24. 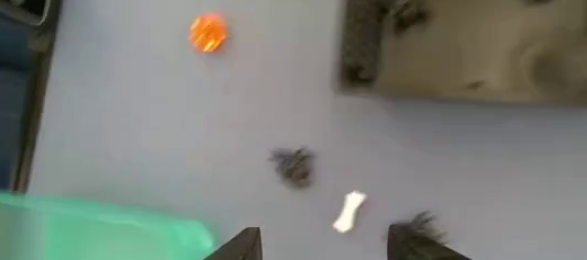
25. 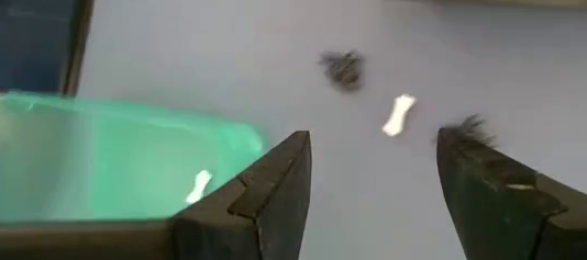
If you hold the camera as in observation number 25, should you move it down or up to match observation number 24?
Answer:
Up.
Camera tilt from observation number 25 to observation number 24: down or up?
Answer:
Up.
